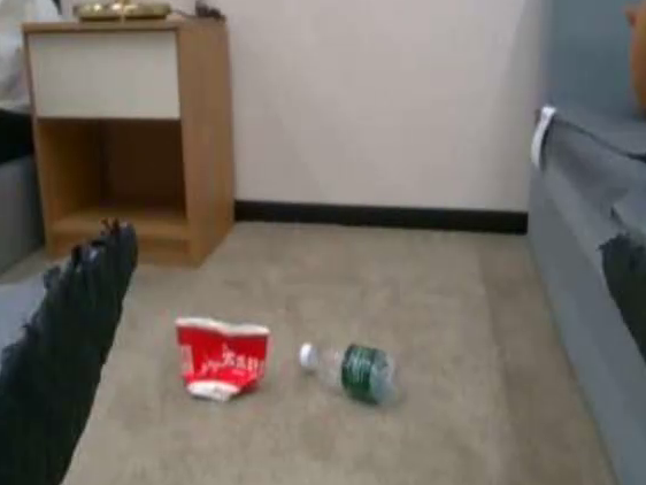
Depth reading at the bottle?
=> Estimated at 34.0 in.
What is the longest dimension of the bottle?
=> It's 6.6 in long.
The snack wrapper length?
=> It's 5.9 in long.
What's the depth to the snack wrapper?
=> About 36.1 in.
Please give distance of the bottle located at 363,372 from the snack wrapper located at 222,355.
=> Best guess: 9.2 in.
